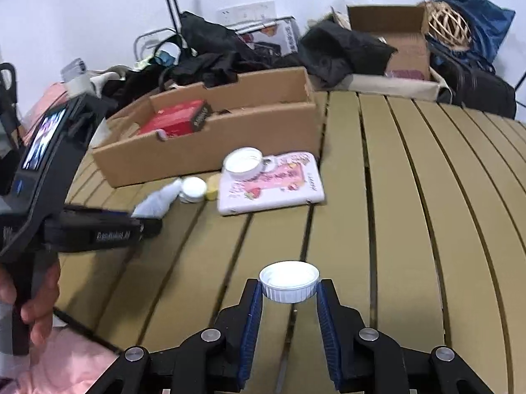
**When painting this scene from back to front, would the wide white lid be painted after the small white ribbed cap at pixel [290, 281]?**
no

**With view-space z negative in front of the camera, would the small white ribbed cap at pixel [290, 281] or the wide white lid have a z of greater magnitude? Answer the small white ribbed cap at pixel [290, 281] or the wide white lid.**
the wide white lid

